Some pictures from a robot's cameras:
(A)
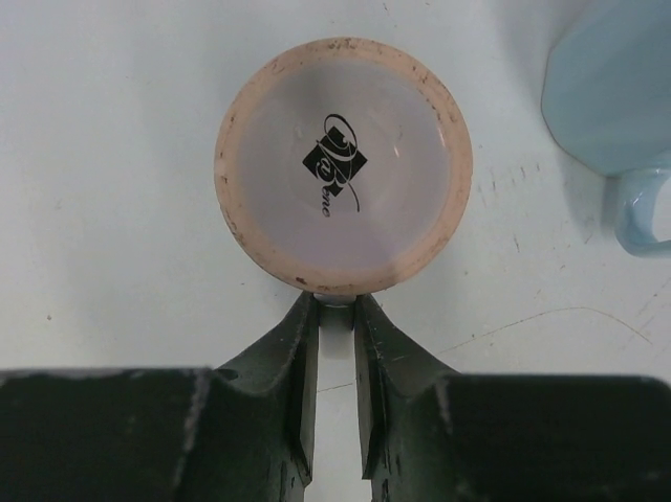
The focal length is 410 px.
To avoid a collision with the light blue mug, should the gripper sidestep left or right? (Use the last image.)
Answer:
left
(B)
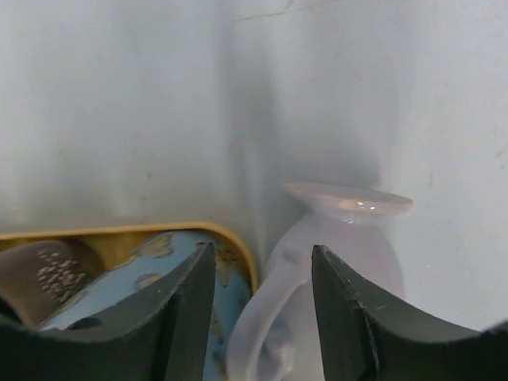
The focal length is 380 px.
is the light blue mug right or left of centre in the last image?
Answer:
left
